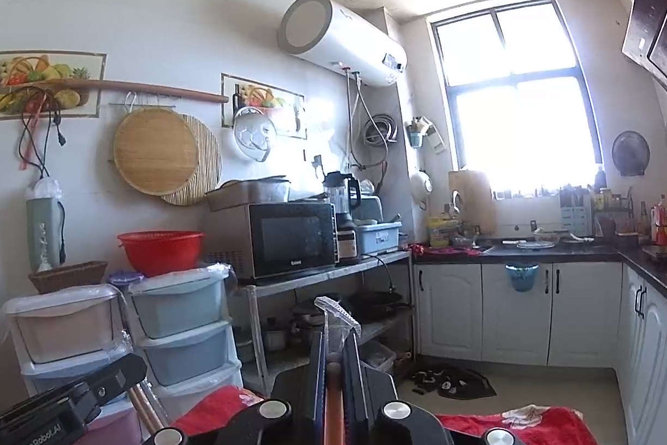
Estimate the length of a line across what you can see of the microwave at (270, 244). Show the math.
Actual size ≈ 26.2 cm
Endpoints: (268, 203), (273, 276)
Apparent size = √((273 - 268)² + (276 - 203)²) = 73 px
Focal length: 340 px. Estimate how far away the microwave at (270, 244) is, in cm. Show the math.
Distance from the camera = focal length × actual size / apparent size = 340 × 26.2 / 73 = 122.0 cm
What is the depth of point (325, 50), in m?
1.602
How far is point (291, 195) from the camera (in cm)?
174.1
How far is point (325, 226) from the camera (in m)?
1.356
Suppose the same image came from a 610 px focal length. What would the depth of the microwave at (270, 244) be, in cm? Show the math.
Distance from the camera = focal length × actual size / apparent size = 610 × 26.2 / 73 = 218.9 cm
